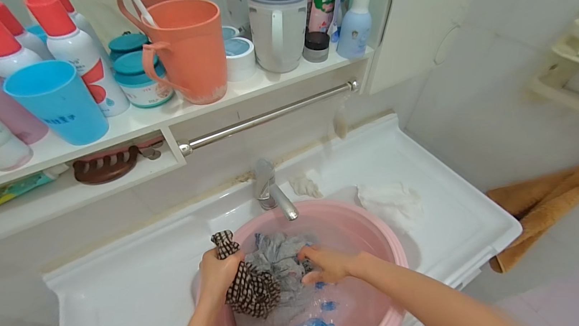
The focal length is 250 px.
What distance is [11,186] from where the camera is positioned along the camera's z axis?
1.217ft

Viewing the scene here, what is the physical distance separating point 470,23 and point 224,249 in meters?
0.832

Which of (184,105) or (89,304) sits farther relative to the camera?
(89,304)

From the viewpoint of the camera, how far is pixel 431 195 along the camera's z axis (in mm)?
727

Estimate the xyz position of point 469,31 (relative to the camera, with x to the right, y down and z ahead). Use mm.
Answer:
(490, -359, 680)

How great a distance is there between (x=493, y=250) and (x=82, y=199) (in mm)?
831

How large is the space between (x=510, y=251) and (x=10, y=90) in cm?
111.0

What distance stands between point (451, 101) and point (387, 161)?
10.73 inches

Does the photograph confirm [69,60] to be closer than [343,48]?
Yes

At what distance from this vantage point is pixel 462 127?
79.1 centimetres

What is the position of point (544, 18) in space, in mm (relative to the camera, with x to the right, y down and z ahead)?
(557, -316, 547)

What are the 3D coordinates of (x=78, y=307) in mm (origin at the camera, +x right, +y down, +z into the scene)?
(-452, 309, 535)

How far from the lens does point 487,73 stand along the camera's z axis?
681 millimetres

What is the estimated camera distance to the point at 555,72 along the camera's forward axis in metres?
0.547

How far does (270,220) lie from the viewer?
26.74 inches

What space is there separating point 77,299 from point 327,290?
1.806ft

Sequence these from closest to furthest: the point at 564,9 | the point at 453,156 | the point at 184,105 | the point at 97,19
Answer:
1. the point at 184,105
2. the point at 564,9
3. the point at 97,19
4. the point at 453,156

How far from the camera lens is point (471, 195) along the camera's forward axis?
0.665m

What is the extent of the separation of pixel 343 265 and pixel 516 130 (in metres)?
0.607

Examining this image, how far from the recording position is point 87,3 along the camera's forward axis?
0.678 metres

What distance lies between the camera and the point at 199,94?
1.123 ft

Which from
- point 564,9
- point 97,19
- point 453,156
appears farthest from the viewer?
point 453,156

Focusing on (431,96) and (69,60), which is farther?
(431,96)
